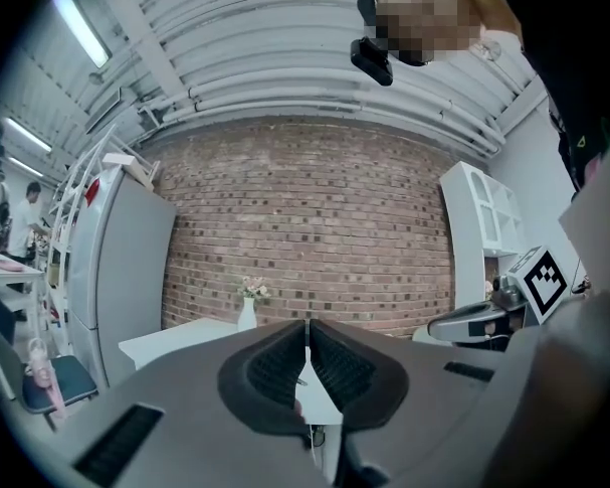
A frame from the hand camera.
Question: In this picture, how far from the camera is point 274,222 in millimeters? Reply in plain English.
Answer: 1022 millimetres, roughly.

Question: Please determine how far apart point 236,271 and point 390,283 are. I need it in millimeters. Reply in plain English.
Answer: ~1035 millimetres

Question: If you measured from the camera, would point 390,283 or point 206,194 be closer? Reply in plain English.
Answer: That's point 390,283.

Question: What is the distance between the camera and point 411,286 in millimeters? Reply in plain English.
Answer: 928 millimetres.

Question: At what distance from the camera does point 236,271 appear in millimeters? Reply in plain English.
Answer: Approximately 952 millimetres.

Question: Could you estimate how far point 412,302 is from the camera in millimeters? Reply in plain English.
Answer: Point 412,302 sits about 904 millimetres away.

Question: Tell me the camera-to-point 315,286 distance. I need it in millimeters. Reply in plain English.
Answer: 933 millimetres or so.

